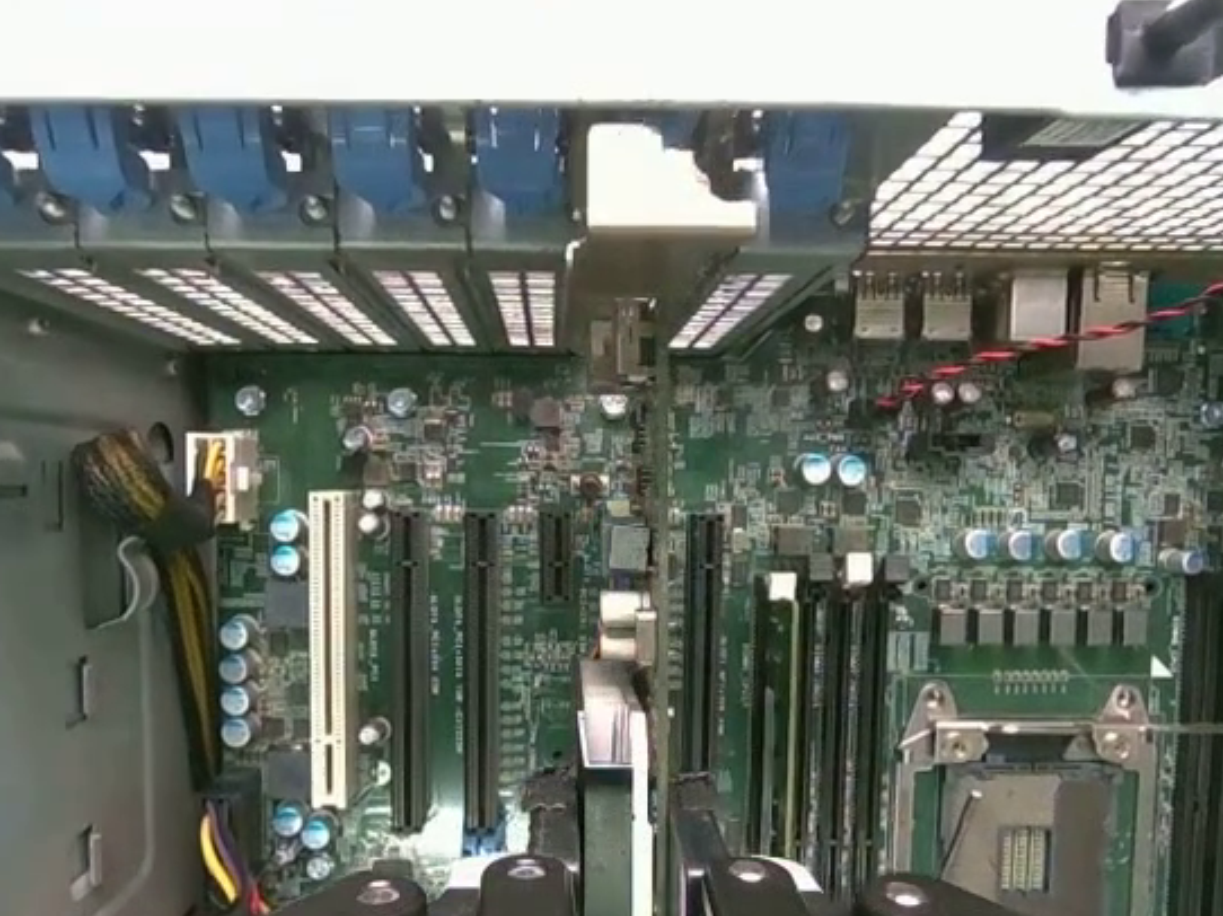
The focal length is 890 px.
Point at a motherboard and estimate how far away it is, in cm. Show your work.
Position in the image: (899, 617)
Opposite edges: (222, 615), (1188, 631)
Size in the image = sqrt((1188 - 222)^2 + (631 - 615)^2) = 966 px
True size ≈ 27.5 cm
Distance from the camera = focal length * true size / size in the image = 890 * 27.5 / 966 = 25.3 cm
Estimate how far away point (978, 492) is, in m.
0.25
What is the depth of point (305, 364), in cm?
24.4
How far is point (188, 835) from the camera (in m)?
0.24
